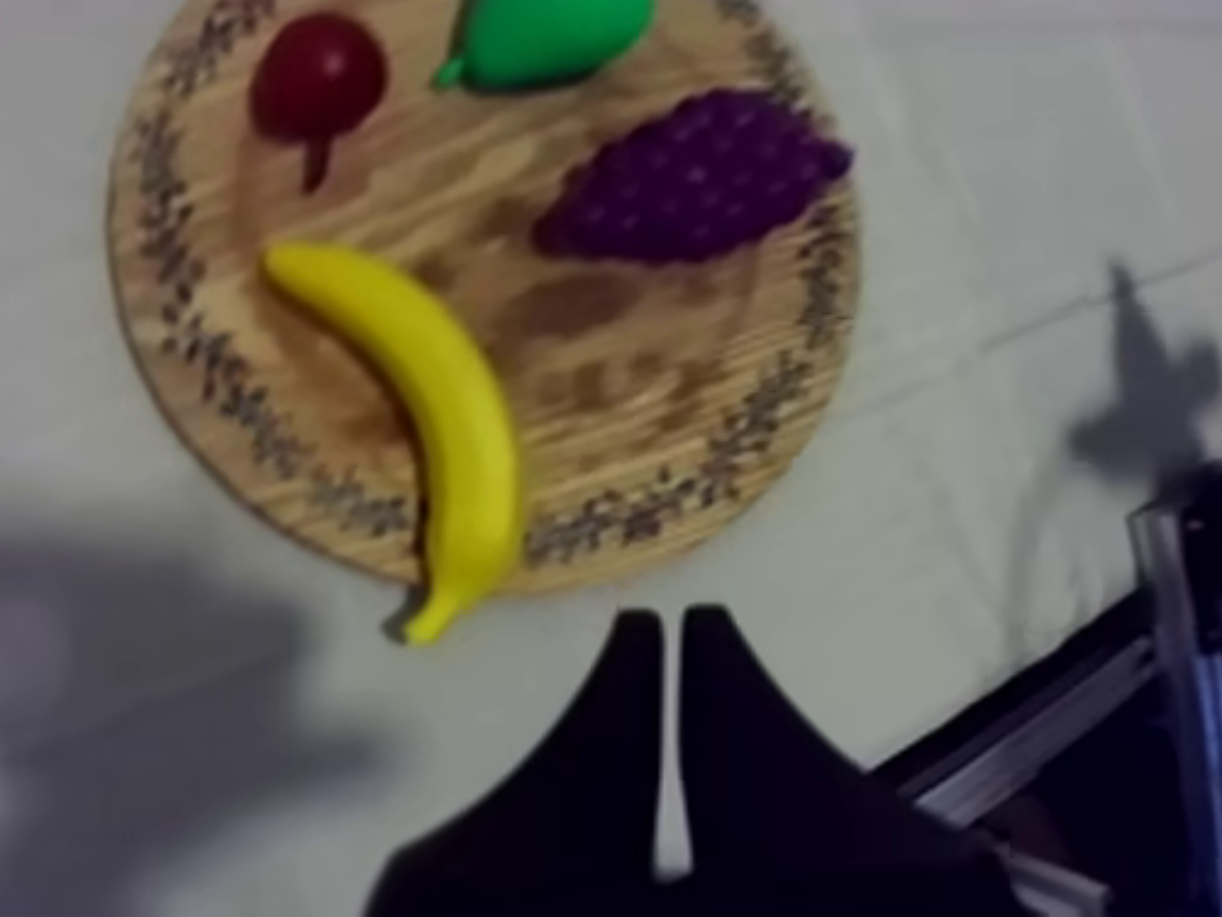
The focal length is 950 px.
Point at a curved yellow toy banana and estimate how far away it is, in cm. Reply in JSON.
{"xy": [371, 301], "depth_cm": 34.1}
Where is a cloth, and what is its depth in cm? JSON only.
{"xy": [150, 740], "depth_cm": 31.3}
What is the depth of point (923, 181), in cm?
47.8
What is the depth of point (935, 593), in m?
0.447
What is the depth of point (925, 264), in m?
0.469
